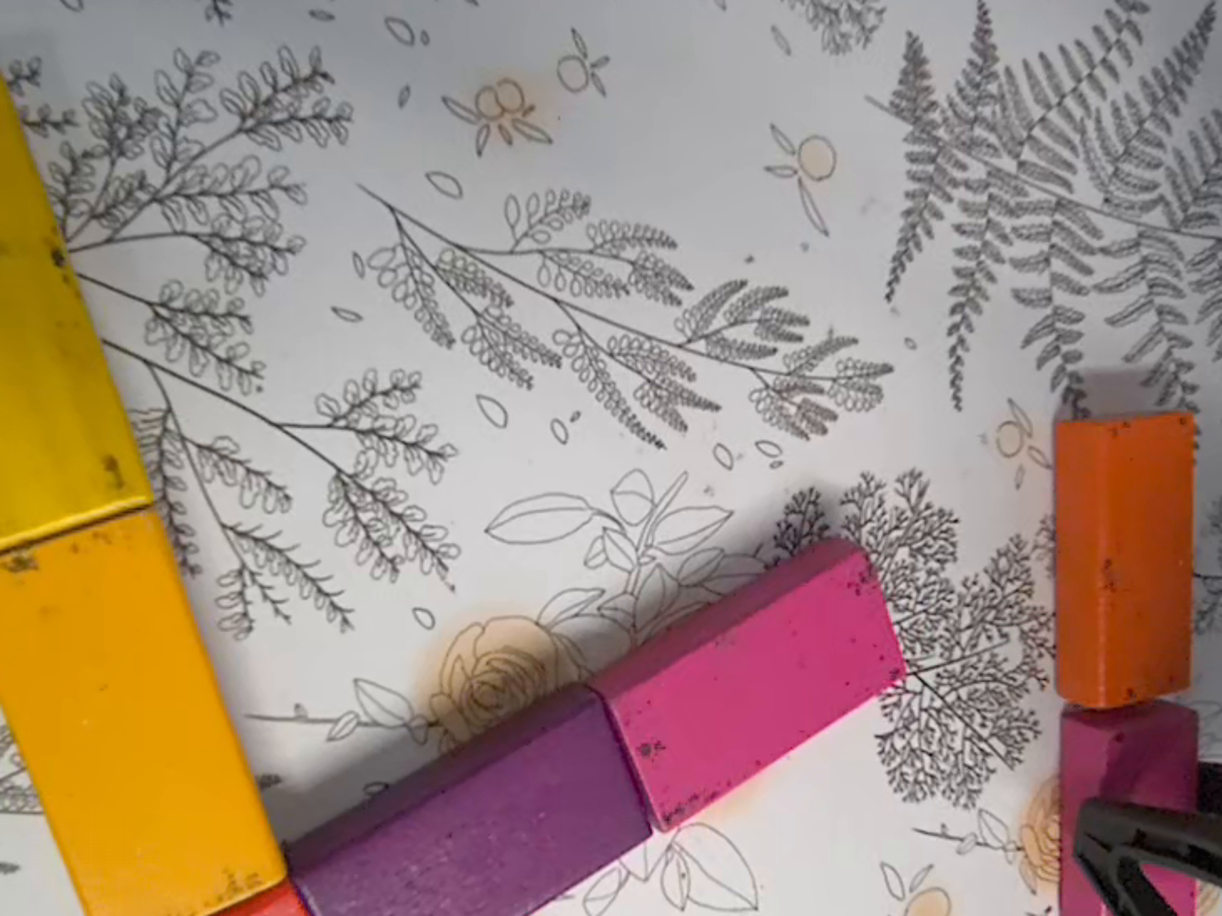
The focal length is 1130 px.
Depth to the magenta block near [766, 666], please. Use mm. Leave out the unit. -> 216
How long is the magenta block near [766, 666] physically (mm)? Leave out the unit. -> 59
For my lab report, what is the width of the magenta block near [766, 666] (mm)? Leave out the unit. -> 31
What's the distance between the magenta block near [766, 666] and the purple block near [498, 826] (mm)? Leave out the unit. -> 58
